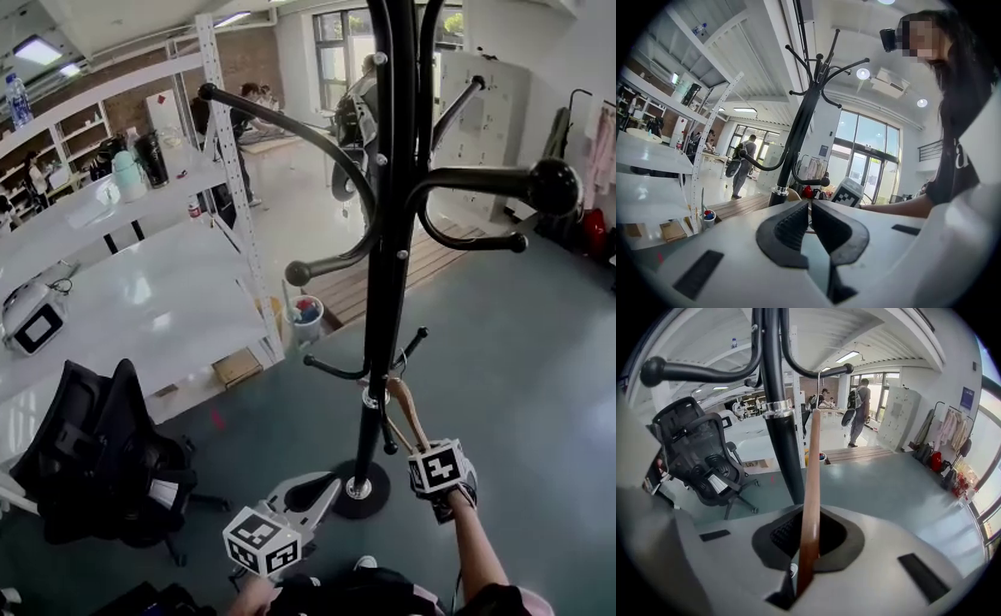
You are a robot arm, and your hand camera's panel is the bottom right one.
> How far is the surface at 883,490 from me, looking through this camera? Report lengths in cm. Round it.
102 centimetres
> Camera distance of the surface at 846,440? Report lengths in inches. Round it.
105 inches
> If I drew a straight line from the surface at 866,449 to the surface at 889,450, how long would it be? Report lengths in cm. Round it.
82 centimetres
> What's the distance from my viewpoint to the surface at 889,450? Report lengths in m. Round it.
2.05 metres
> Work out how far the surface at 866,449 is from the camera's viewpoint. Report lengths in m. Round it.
2.03 metres
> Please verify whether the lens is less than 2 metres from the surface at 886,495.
yep
